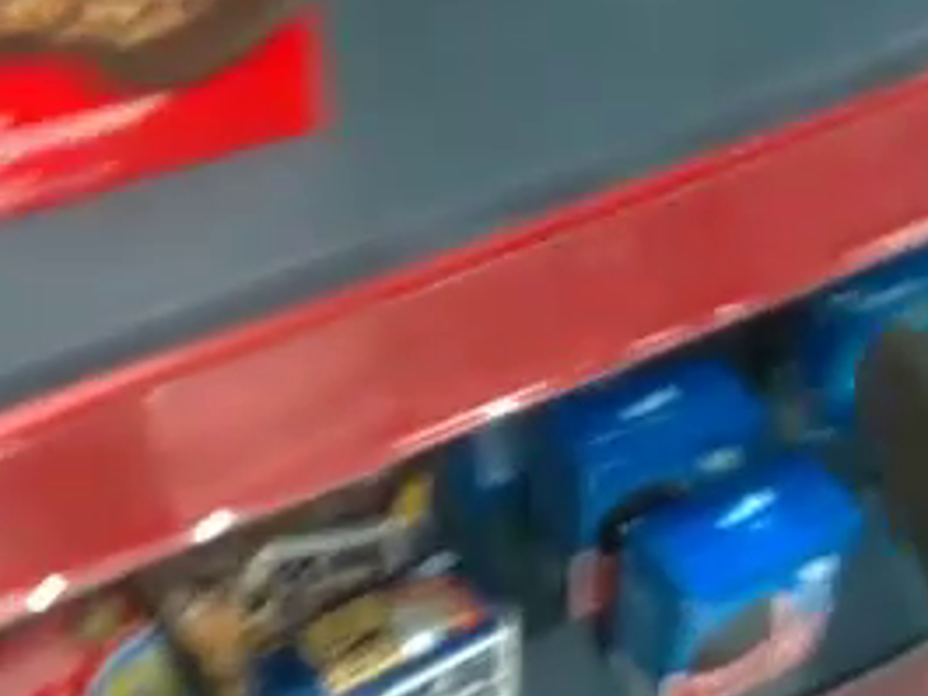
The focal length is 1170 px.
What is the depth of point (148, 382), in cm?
23.4
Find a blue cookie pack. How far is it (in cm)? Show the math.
Pixel: (660, 424)
Edge pixels: (543, 539), (719, 364)
Apparent size = sqrt((719 - 543)^2 + (539 - 364)^2) = 248 px
Actual size ≈ 12.6 cm
Distance from the camera = focal length * actual size / apparent size = 1170 * 12.6 / 248 = 59.4 cm
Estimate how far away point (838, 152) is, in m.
0.272
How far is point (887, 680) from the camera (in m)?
0.611
